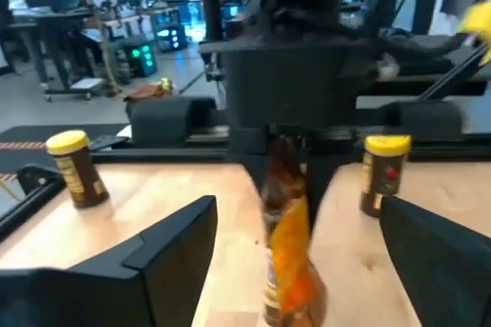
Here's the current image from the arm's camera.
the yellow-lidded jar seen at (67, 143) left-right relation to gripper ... Left
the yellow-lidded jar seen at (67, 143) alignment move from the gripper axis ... 281 mm to the left, then 61 mm down
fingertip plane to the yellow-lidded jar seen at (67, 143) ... 289 mm
